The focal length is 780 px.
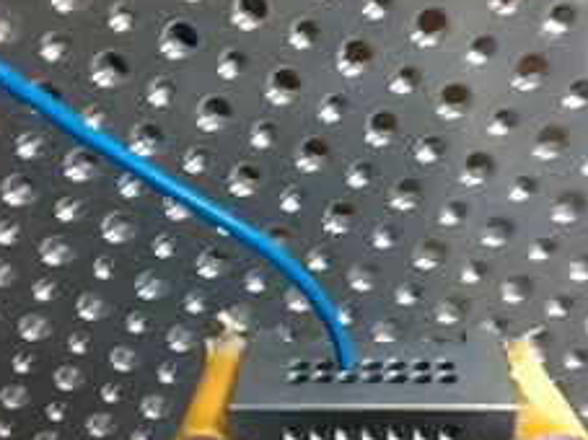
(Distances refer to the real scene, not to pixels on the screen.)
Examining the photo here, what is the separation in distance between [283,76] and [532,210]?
0.255 feet

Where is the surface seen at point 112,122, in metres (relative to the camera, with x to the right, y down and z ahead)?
(-0.048, -0.026, 0.214)

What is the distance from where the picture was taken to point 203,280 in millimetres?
232

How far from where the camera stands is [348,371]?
0.12 meters

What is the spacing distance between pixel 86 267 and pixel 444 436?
15.0 centimetres

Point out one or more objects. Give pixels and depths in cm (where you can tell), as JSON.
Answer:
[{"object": "blue cable", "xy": [76, 128]}, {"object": "connector", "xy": [374, 407], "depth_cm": 10.8}]

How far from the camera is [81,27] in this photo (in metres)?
0.20

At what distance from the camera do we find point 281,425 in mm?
110

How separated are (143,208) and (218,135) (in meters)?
0.03

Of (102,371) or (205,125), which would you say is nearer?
(205,125)

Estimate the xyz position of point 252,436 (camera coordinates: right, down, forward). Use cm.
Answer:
(-0.6, 3.1, 11.1)

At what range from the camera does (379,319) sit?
23.3 cm

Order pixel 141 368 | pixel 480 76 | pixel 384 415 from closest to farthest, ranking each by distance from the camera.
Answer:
pixel 384 415 < pixel 480 76 < pixel 141 368

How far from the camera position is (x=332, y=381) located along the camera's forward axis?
0.376ft

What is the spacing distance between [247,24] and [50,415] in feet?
0.47

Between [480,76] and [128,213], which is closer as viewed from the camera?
[480,76]

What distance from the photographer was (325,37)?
0.20m

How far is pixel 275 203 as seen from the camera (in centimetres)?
22.0
